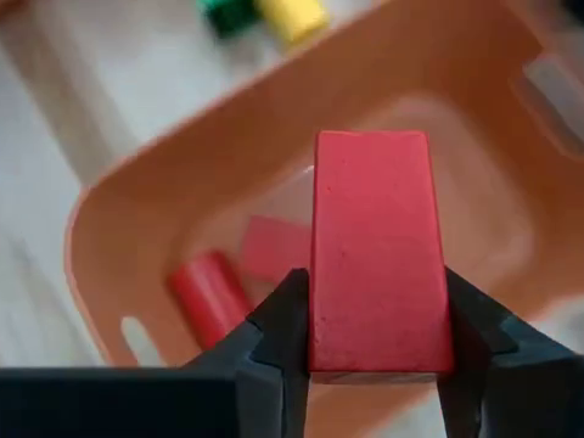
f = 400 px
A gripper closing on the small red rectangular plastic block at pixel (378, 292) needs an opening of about 2.8 cm.
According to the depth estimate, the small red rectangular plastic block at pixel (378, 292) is 8.2 cm from the camera.
